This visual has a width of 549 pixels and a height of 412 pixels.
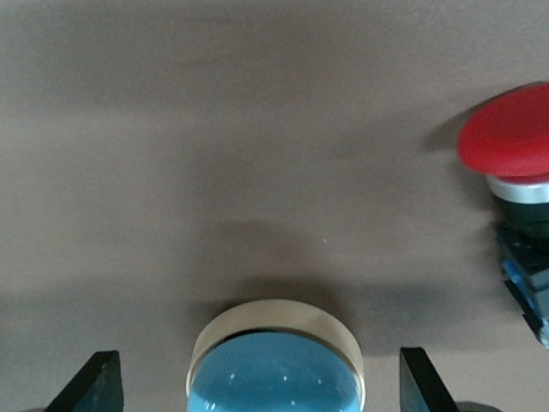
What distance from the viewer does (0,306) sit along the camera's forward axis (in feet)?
0.572

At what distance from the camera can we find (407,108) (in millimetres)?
131

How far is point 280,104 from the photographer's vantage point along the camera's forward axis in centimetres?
13.4

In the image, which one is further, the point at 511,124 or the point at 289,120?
the point at 289,120

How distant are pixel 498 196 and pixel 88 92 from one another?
0.383 ft

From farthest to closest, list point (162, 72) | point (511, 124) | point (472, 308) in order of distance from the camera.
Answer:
point (472, 308) > point (162, 72) > point (511, 124)

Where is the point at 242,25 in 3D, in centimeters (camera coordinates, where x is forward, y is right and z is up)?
(12.5, -0.8, 4.9)

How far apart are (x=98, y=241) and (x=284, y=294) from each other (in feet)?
0.212

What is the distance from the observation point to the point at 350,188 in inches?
5.66

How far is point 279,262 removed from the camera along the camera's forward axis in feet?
0.519

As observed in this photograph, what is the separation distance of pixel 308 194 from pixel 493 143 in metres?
0.056

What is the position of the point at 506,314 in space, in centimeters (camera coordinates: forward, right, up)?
(16.0, 7.9, -3.7)

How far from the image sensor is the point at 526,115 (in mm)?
110

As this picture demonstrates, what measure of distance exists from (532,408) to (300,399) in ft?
0.323

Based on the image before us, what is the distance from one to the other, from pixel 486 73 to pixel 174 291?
120mm

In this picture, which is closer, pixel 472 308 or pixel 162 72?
pixel 162 72

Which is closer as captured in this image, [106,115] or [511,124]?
[511,124]

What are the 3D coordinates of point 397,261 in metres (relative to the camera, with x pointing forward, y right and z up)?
(0.154, 0.040, -0.018)

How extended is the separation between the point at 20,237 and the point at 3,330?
0.043 metres

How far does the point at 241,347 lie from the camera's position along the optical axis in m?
0.152

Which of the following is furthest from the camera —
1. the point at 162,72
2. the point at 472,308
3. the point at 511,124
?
the point at 472,308

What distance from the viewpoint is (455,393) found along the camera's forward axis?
177mm

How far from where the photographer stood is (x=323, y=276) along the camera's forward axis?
0.159 meters
